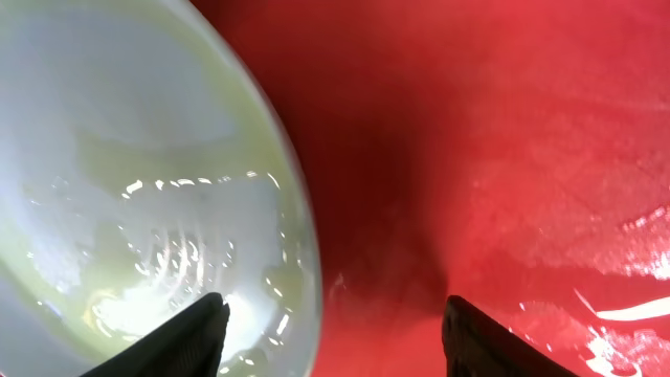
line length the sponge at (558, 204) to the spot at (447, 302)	Not in this picture
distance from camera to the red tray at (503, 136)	0.082 meters
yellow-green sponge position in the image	Not in the image
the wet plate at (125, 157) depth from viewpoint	0.105 meters
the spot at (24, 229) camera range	0.128 meters
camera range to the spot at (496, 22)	0.075 meters
